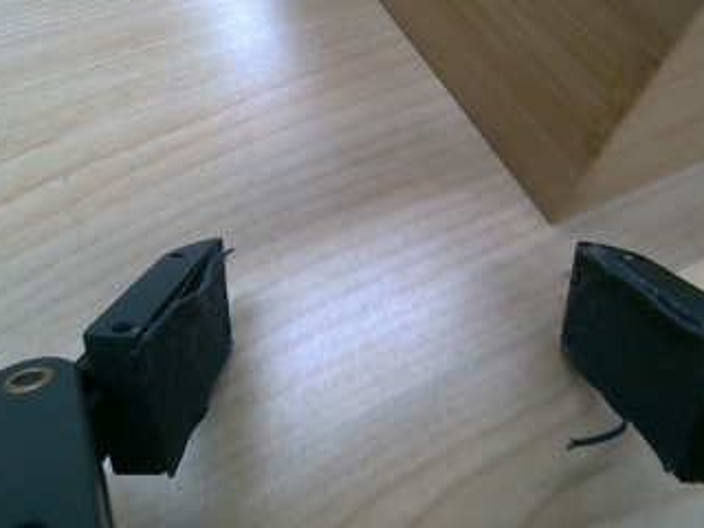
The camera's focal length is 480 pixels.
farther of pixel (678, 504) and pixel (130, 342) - pixel (678, 504)
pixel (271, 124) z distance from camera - 0.133 m
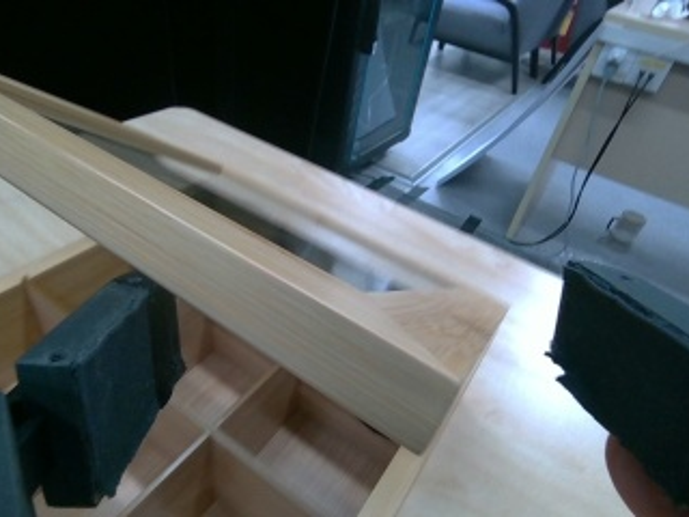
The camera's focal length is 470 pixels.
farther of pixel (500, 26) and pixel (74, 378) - pixel (500, 26)
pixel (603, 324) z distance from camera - 0.080 m
